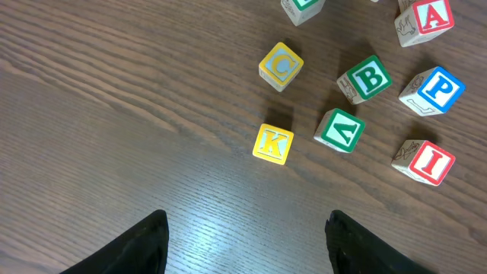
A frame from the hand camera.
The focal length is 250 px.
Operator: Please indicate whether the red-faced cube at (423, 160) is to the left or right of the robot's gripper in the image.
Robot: right
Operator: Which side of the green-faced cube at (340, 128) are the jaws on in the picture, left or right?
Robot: left
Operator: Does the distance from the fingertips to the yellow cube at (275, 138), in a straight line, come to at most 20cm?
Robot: yep
